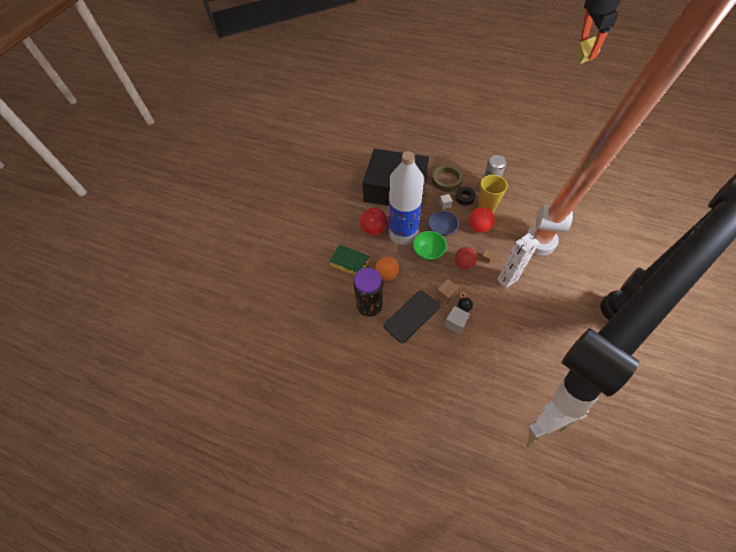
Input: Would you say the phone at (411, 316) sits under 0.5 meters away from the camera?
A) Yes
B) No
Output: B)
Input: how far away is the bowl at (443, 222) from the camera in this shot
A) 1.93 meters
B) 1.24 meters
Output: B)
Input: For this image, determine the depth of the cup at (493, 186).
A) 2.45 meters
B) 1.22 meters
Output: B)
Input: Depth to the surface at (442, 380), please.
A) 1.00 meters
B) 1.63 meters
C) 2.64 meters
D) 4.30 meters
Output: A)
